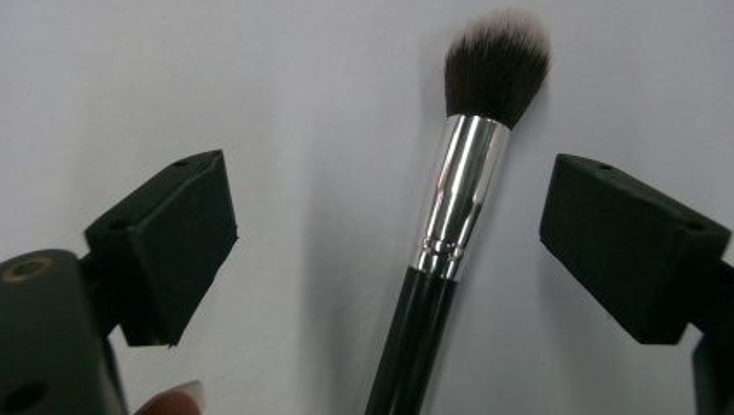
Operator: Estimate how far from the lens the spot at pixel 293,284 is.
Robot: 5.4 inches.
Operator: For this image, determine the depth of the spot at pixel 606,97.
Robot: 5.2 inches.
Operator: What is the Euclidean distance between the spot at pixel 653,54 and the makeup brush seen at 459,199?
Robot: 3.5 inches.
